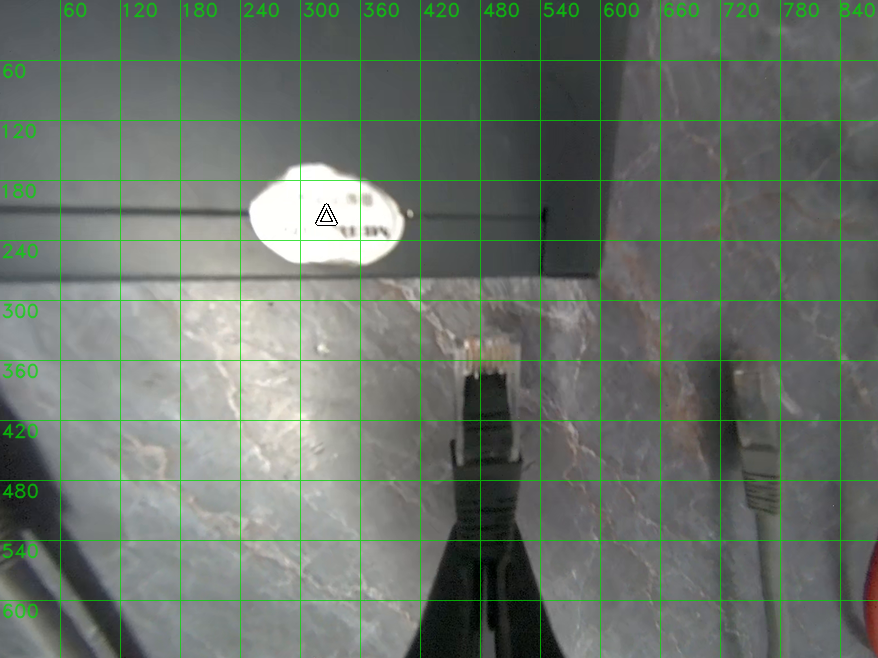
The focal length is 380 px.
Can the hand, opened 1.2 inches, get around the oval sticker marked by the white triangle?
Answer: Yep.
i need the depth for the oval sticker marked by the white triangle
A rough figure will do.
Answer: 2 inches.
